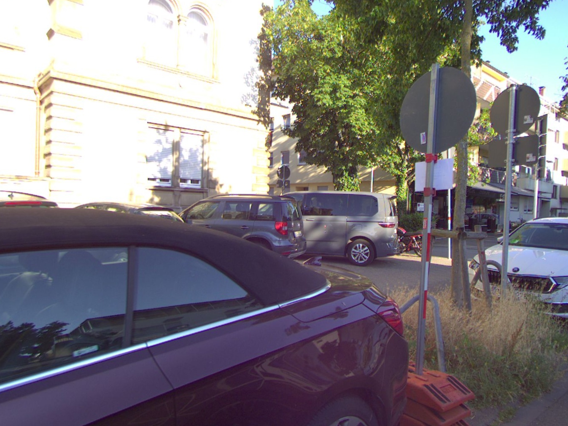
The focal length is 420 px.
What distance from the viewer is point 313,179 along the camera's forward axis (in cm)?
3017

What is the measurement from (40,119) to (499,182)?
26309mm

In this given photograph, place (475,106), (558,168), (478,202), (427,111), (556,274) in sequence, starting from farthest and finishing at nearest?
1. (558,168)
2. (478,202)
3. (556,274)
4. (427,111)
5. (475,106)

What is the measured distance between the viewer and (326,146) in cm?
1549

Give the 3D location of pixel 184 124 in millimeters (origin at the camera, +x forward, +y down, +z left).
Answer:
(13547, -2774, 3247)

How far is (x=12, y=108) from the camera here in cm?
1154

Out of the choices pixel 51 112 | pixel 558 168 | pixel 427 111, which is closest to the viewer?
pixel 427 111

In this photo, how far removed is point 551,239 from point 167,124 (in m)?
10.7

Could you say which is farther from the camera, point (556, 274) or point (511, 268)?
point (511, 268)

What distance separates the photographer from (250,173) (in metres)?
15.4

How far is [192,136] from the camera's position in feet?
45.9

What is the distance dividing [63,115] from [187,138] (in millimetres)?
3917

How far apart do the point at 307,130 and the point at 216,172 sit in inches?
167

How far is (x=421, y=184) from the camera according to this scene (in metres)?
3.07

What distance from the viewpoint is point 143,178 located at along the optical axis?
41.1 ft

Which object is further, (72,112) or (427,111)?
(72,112)

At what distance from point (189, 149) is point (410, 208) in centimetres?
1543

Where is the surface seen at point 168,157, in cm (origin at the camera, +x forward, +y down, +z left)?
(1342, -174, 375)

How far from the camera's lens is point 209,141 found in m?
14.2

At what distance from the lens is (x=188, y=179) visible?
1405 cm

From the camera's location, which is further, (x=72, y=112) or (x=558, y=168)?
(x=558, y=168)

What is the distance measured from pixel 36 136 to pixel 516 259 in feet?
40.2

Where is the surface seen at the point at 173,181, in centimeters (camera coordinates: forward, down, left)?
(1345, -99, 359)
